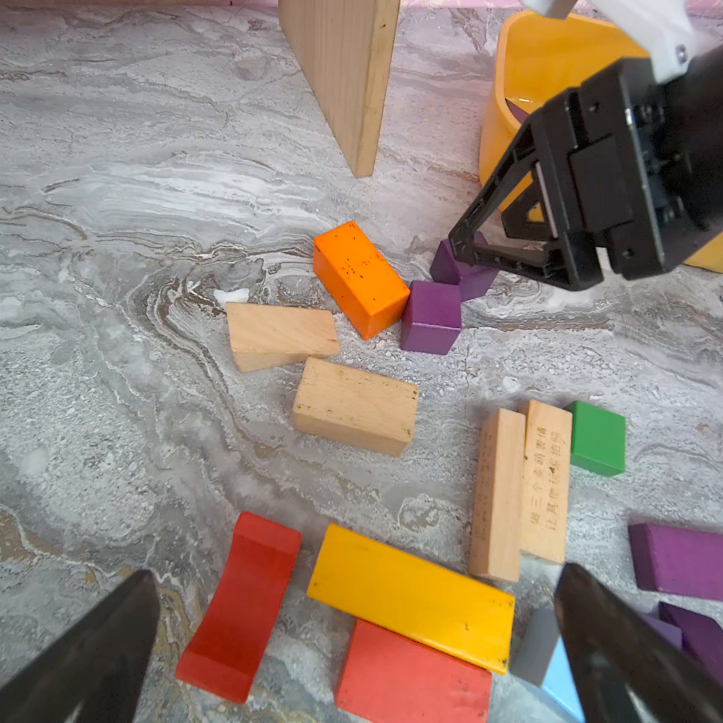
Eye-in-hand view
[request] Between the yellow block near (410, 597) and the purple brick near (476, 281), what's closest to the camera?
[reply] the yellow block
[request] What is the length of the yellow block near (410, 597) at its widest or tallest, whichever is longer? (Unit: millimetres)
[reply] 90mm
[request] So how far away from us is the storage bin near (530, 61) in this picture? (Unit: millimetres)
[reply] 334mm
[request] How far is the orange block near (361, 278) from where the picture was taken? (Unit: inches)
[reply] 9.2in
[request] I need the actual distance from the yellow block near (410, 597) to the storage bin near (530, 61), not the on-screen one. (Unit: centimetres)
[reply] 38.0cm
